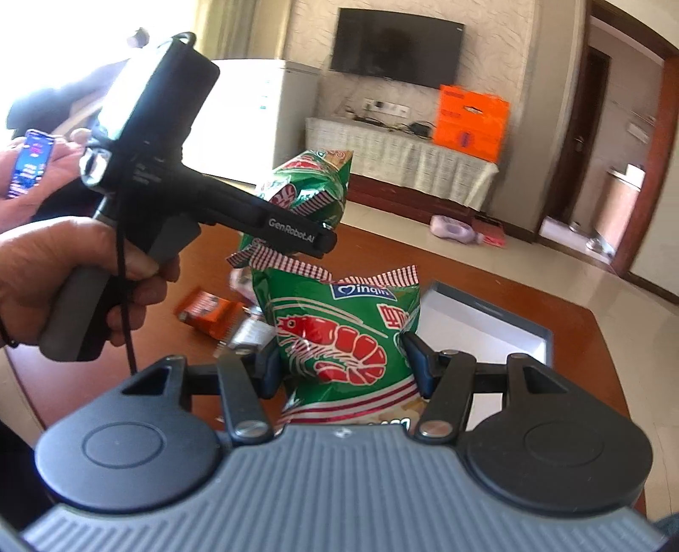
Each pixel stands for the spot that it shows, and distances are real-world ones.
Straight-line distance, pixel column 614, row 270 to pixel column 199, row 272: 3.0 meters.
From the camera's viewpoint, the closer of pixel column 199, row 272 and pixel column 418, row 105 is pixel column 199, row 272.
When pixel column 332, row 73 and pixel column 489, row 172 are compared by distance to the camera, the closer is pixel column 489, row 172.
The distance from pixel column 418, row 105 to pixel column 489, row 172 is 0.8 meters.
